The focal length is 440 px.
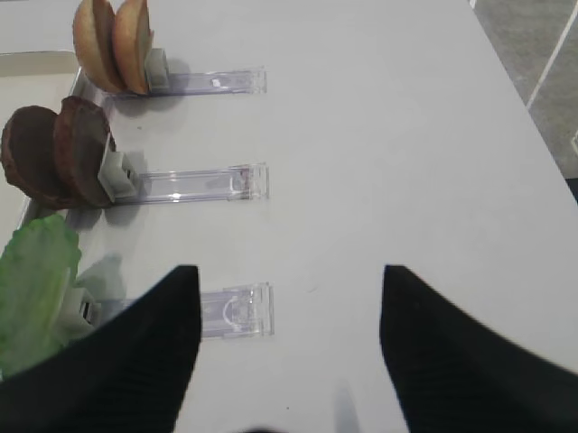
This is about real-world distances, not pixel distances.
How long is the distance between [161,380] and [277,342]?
245 millimetres

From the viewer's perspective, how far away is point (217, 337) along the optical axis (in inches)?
12.83

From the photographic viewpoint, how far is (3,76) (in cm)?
50.8

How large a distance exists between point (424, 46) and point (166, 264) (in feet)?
1.353

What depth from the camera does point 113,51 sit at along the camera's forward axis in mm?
426

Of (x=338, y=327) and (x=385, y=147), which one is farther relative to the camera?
(x=385, y=147)

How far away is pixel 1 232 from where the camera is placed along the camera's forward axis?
0.384 metres

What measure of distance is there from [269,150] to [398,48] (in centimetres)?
23.6

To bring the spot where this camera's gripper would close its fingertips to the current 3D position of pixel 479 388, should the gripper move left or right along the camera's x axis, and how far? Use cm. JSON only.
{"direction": "right", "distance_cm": 2.8}

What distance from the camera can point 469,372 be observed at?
69 mm

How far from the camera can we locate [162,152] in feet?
1.449

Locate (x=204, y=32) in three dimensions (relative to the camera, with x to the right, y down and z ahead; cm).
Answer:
(-11.2, -21.9, 56.9)

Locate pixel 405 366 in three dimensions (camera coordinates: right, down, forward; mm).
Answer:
(26, 37, 101)

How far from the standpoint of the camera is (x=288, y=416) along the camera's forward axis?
294 mm

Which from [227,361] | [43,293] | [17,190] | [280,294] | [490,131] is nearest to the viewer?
[43,293]

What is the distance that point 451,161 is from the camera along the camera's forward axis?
0.435 meters

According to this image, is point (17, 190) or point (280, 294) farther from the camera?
point (17, 190)

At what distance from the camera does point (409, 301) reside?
0.316 feet

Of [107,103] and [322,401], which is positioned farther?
[107,103]

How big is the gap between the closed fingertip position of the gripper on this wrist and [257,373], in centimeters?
21.1

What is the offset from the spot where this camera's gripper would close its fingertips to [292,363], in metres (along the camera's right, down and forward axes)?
(0.001, 0.082, 0.195)

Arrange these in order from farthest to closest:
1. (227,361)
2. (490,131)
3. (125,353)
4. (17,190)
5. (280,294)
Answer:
(490,131) > (17,190) > (280,294) > (227,361) > (125,353)

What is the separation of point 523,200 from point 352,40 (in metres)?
0.290

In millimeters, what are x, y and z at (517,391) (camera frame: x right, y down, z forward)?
(32, 26, 62)

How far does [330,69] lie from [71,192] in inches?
12.51

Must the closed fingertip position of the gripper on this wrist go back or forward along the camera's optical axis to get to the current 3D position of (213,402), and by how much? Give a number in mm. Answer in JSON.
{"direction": "forward", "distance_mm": 179}

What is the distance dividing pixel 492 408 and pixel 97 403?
5.3 cm
